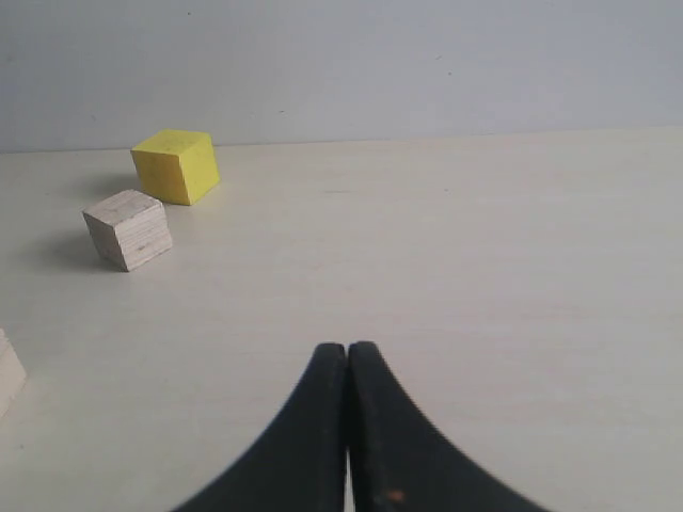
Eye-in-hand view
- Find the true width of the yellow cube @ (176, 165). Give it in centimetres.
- My estimate is 8.1 cm.
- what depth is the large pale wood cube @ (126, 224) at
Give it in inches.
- 17.9 in.
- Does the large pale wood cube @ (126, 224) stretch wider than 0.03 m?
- Yes
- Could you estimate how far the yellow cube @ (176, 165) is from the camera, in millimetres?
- 545 mm from the camera.
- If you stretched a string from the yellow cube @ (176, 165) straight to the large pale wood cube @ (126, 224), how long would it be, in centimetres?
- I get 11.0 cm.
